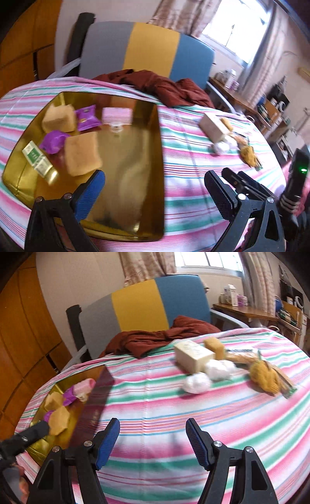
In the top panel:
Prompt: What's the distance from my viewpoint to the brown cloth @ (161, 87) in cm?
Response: about 39.0 centimetres

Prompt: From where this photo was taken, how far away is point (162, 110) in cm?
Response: about 36.8 centimetres

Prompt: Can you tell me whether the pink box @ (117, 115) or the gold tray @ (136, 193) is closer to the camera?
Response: the gold tray

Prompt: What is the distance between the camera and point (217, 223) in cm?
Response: about 15.8 centimetres

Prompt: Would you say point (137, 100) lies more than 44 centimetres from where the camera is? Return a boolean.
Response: false

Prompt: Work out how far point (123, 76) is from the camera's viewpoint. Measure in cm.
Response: about 44.9 centimetres

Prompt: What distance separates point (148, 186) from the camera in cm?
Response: about 19.5 centimetres

